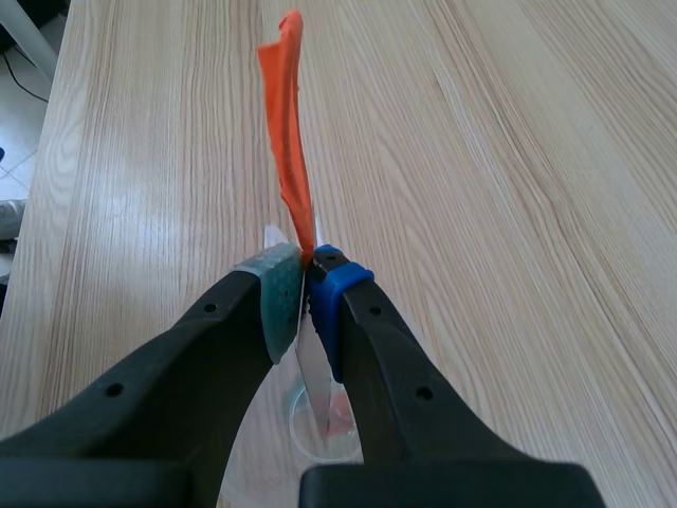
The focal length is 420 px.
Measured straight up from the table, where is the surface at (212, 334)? About 171 mm.
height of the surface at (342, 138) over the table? About 0 mm.
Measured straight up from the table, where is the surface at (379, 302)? About 159 mm.
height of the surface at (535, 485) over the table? About 197 mm.
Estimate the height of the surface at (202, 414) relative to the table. About 166 mm.
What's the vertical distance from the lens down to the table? About 248 mm.
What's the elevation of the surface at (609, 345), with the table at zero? About 0 mm.
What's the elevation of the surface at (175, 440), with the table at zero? About 173 mm.
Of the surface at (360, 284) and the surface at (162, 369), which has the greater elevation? The surface at (162, 369).
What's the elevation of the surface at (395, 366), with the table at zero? About 176 mm.
